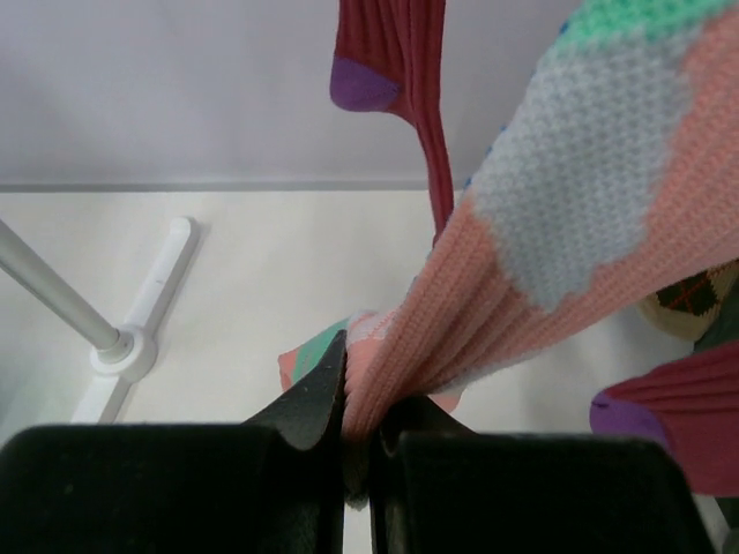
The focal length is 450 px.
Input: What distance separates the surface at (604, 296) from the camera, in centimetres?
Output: Roughly 7.8 centimeters.
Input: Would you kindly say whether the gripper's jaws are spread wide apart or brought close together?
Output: Close together
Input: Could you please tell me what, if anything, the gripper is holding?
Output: The gripper is holding a pink, white and green knitted sock.
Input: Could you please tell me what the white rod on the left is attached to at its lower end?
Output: A white bar-shaped base
